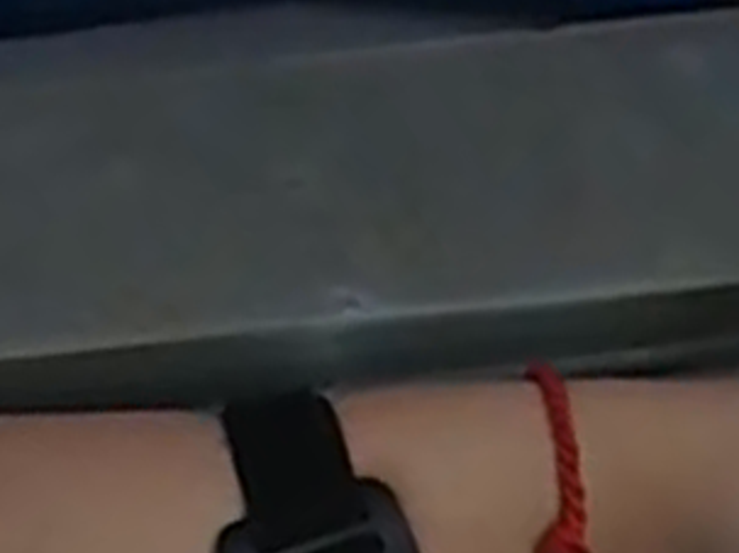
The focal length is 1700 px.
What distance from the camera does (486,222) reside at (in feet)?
1.492

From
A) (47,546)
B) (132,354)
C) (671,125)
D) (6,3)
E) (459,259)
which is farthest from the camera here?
(6,3)

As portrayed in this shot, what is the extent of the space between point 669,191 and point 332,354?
117 millimetres

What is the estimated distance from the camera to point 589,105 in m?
0.498

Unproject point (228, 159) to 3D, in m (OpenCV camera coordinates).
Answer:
(-0.038, -0.032, 0.460)

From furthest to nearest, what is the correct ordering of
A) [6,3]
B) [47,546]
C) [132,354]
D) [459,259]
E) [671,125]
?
[6,3], [671,125], [459,259], [132,354], [47,546]

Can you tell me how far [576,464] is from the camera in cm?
32.3

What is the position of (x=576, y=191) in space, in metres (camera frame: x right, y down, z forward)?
(0.056, -0.023, 0.470)

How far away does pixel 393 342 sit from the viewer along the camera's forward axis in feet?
1.368

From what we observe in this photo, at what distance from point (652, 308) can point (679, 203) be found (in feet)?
0.159

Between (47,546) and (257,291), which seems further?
(257,291)

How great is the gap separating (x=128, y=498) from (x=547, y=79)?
232 millimetres

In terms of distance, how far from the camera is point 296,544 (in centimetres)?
31.7

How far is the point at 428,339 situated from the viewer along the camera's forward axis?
419 millimetres

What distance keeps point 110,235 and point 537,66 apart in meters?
0.149

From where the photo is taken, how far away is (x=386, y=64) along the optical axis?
505mm

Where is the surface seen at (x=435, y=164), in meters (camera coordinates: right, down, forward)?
(0.018, -0.031, 0.470)

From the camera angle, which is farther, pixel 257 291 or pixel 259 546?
pixel 257 291

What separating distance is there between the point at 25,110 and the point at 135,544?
0.193 meters

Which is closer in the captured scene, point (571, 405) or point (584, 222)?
point (571, 405)

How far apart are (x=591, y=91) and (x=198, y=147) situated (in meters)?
0.118

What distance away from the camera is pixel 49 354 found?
1.307 feet

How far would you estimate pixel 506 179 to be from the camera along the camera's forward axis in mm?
470
